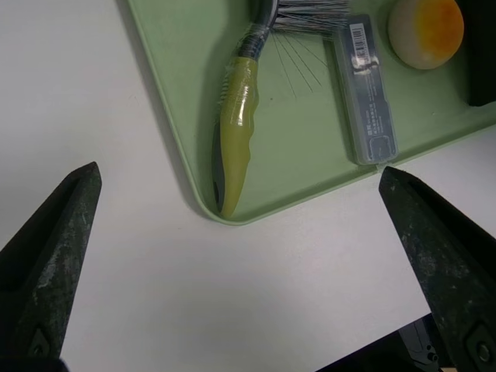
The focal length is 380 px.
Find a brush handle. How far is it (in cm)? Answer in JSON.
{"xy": [240, 98], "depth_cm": 27.0}
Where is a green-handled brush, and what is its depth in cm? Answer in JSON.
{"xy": [302, 2], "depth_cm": 27.8}
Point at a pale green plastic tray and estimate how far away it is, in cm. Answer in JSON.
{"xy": [191, 12], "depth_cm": 29.4}
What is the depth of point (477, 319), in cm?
8.0
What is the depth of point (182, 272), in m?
0.292
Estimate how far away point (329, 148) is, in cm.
31.8
